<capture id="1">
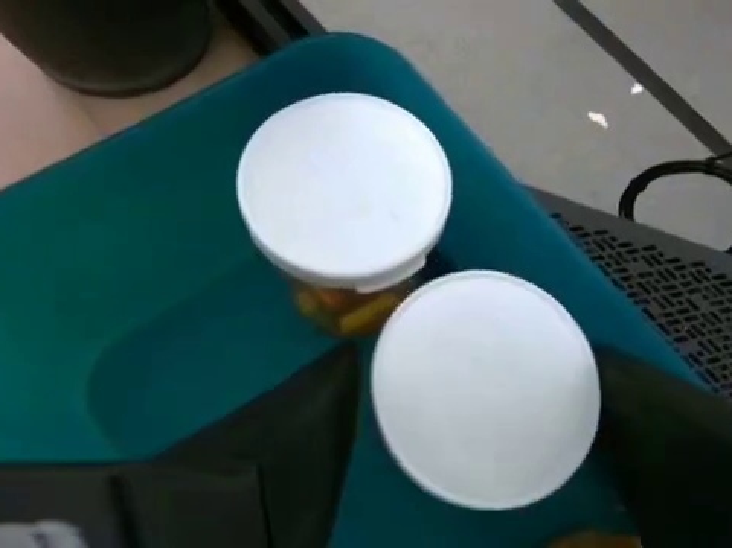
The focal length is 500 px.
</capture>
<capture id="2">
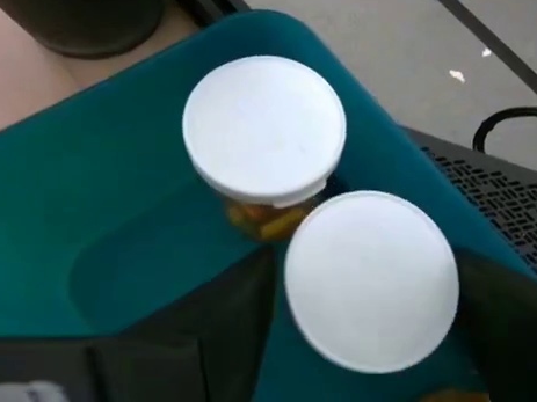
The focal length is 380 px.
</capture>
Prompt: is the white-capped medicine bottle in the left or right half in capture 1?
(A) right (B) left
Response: A

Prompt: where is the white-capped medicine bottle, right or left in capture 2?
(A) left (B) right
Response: B

